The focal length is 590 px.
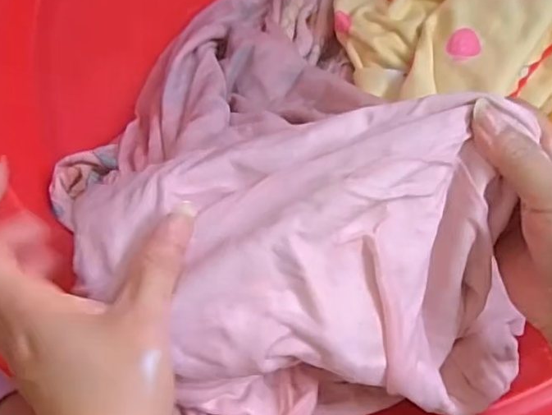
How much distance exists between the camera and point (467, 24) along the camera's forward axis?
483mm

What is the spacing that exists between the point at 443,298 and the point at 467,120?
9.7 centimetres

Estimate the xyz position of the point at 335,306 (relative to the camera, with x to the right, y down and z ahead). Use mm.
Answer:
(29, 48, 283)

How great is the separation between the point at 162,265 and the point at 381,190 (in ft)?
0.351

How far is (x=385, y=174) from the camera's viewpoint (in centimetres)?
27.7

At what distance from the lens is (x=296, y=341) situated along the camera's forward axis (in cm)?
28.4

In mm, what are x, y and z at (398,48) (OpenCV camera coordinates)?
(103, -130, 501)

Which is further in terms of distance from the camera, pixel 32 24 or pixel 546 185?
pixel 32 24

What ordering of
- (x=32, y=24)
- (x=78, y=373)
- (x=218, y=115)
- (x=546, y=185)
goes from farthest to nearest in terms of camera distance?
(x=32, y=24) → (x=218, y=115) → (x=546, y=185) → (x=78, y=373)

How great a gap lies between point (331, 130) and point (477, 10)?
264 mm

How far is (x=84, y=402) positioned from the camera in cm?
23.4

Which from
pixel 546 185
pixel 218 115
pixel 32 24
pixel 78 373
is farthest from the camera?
pixel 32 24

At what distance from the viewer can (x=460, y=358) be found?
0.357m

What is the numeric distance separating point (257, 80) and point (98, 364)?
34.6 cm

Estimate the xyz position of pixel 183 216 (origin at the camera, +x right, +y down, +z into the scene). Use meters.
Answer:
(-0.042, 0.005, 0.278)

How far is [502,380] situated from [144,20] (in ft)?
1.620

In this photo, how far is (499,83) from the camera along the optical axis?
459mm

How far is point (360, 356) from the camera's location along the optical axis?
0.954ft

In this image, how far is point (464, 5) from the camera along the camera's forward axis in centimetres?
49.2

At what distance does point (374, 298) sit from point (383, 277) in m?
0.013

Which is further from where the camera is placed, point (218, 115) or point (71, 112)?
point (71, 112)

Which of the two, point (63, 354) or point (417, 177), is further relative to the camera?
point (417, 177)

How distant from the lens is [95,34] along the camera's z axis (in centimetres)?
60.5
